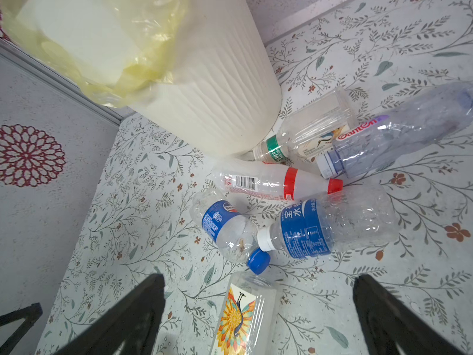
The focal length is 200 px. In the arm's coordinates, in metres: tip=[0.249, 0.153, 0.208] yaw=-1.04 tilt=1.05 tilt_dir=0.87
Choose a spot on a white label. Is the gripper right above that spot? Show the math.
White label: pixel (242, 181)
Where the gripper would land: (338, 285)
Error right in the picture ~ -0.107 m
Error up in the picture ~ 0.132 m
Picture right, in the arm's axes = (cos(yaw), sin(yaw)) = (cos(-1.04), sin(-1.04)) = (0.506, -0.862)
Picture up, in the arm's axes = (-sin(yaw), cos(yaw)) = (0.862, 0.506)
Move = error right * picture right + error up * picture up = -0.107 * (0.506, -0.862) + 0.132 * (0.862, 0.506) = (0.060, 0.159) m
Target = tip + move = (0.249, 0.153) + (0.060, 0.159) = (0.309, 0.312) m
Length of the move = sqrt(0.060**2 + 0.159**2) = 0.170 m
Lined up (within 0.02 m)? 0.170 >= 0.02, so no
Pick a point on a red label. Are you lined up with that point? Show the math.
Red label: pixel (291, 173)
Where the gripper would land: (338, 285)
Error right in the picture ~ -0.031 m
Error up in the picture ~ 0.132 m
Picture right, in the arm's axes = (cos(yaw), sin(yaw)) = (cos(-1.04), sin(-1.04)) = (0.506, -0.862)
Picture up, in the arm's axes = (-sin(yaw), cos(yaw)) = (0.862, 0.506)
Move = error right * picture right + error up * picture up = -0.031 * (0.506, -0.862) + 0.132 * (0.862, 0.506) = (0.098, 0.094) m
Target = tip + move = (0.249, 0.153) + (0.098, 0.094) = (0.347, 0.247) m
Length of the move = sqrt(0.098**2 + 0.094**2) = 0.136 m
Lined up (within 0.02 m)? 0.136 >= 0.02, so no
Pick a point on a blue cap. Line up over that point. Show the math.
Blue cap: pixel (260, 259)
Where the gripper would land: (338, 285)
Error right in the picture ~ -0.087 m
Error up in the picture ~ 0.029 m
Picture right, in the arm's axes = (cos(yaw), sin(yaw)) = (cos(-1.04), sin(-1.04)) = (0.506, -0.862)
Picture up, in the arm's axes = (-sin(yaw), cos(yaw)) = (0.862, 0.506)
Move = error right * picture right + error up * picture up = -0.087 * (0.506, -0.862) + 0.029 * (0.862, 0.506) = (-0.019, 0.090) m
Target = tip + move = (0.249, 0.153) + (-0.019, 0.090) = (0.230, 0.243) m
Length of the move = sqrt((-0.019)**2 + 0.090**2) = 0.092 m
Lined up already (within 0.02 m)? 0.092 >= 0.02, so no
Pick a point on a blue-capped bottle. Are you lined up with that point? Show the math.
Blue-capped bottle: pixel (230, 227)
Where the gripper would land: (338, 285)
Error right in the picture ~ -0.126 m
Error up in the picture ~ 0.070 m
Picture right, in the arm's axes = (cos(yaw), sin(yaw)) = (cos(-1.04), sin(-1.04)) = (0.506, -0.862)
Picture up, in the arm's axes = (-sin(yaw), cos(yaw)) = (0.862, 0.506)
Move = error right * picture right + error up * picture up = -0.126 * (0.506, -0.862) + 0.070 * (0.862, 0.506) = (-0.003, 0.144) m
Target = tip + move = (0.249, 0.153) + (-0.003, 0.144) = (0.246, 0.297) m
Length of the move = sqrt((-0.003)**2 + 0.144**2) = 0.144 m
Lined up (within 0.02 m)? 0.144 >= 0.02, so no
